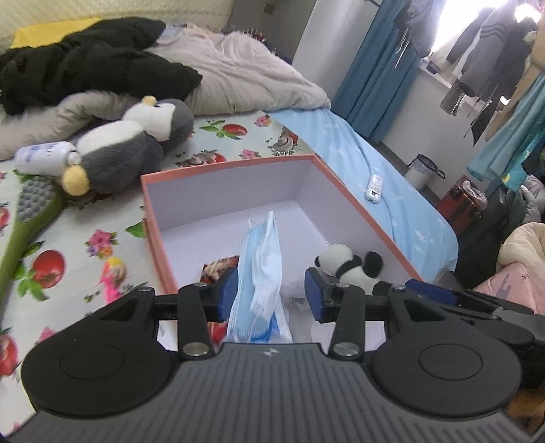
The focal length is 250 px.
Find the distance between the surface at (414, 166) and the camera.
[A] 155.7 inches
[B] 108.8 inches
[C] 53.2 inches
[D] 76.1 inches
[D] 76.1 inches
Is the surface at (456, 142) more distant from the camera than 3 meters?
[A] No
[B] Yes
[A] No
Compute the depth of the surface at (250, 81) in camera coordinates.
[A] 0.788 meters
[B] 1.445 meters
[A] 0.788 meters
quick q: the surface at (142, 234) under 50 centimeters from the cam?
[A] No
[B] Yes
[B] Yes
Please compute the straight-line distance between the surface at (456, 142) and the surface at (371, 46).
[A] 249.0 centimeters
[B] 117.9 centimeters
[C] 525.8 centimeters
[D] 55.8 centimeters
[B] 117.9 centimeters
